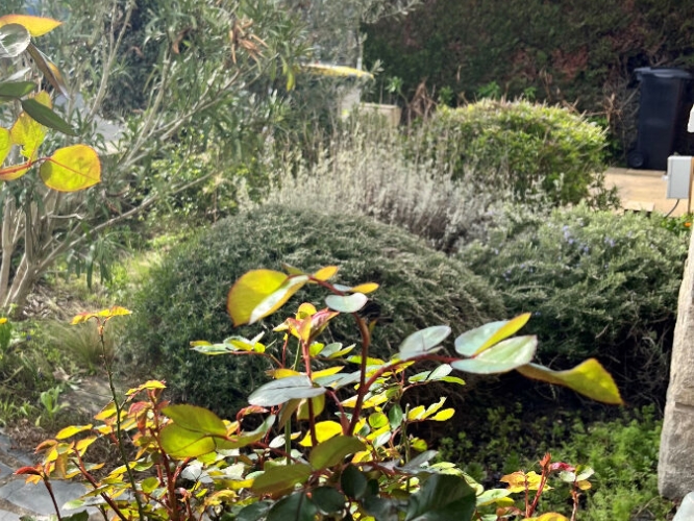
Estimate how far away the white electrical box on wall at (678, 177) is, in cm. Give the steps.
Opposite edges: (681, 155), (676, 199)
True span ≈ 26.2 cm
Apparent span = sqrt((681 - 676)^2 + (199 - 155)^2) = 44 px
Focal length ≈ 820 px
Depth = focal length * true span / apparent span = 820 * 26.2 / 44 = 488.3 cm
